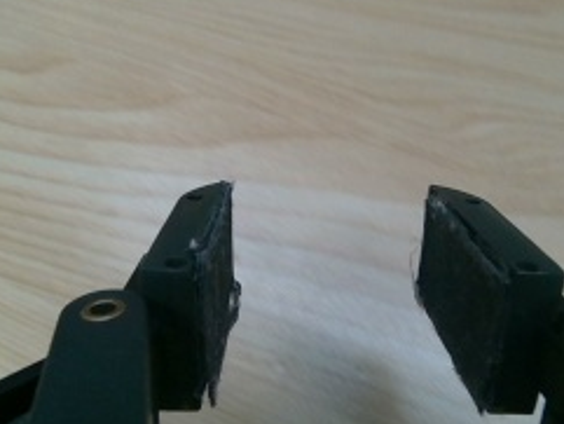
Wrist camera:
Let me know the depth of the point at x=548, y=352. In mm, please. Close to 73 mm.
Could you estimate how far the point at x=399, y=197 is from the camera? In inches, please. Close to 6.2 in.
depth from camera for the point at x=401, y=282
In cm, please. 14.3 cm or so.
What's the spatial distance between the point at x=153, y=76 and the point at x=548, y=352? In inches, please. 6.4 in or so.
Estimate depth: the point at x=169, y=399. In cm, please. Estimated at 7.8 cm.
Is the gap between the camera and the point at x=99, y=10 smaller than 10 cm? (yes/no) No
